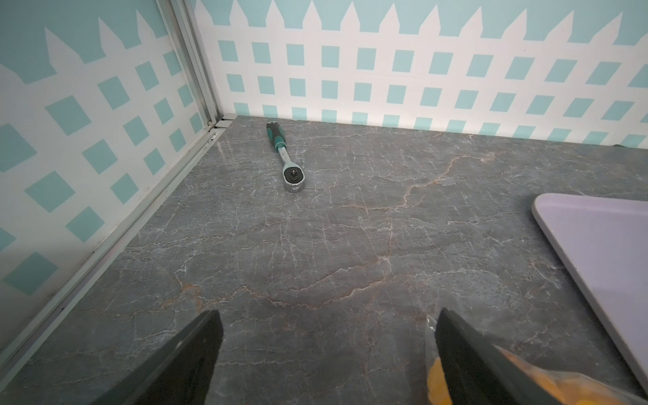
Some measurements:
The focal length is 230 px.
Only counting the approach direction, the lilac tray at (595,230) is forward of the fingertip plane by 140 mm.
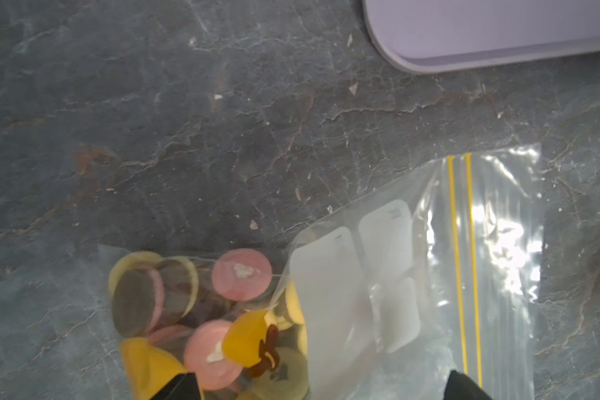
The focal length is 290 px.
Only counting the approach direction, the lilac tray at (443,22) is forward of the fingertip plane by 138 mm.
